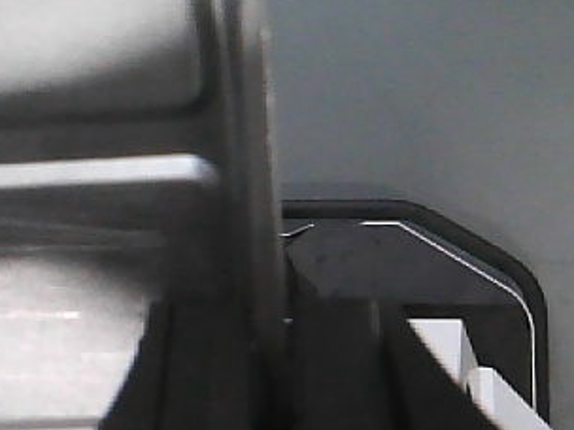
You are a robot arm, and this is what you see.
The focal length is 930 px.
Straight-line distance, point (491, 225) to point (523, 172)?
(A) 0.067m (B) 0.042m
Answer: A
Which is closest to the camera between point (378, 361) and point (559, 291)?
(A) point (378, 361) (B) point (559, 291)
Answer: A
How far back from the lens is point (199, 340)?
(A) 0.026m (B) 0.216m (C) 0.107m (D) 0.053m
Answer: C
the depth at point (19, 95)?
(A) 0.038m (B) 0.258m (C) 0.136m (D) 0.072m
Answer: C
What distance is point (42, 289) from the camera at?
(A) 0.078m (B) 0.147m
Answer: B
What depth would a depth sensor at the camera report for point (523, 172)?
(A) 1.003m (B) 0.512m
Answer: A
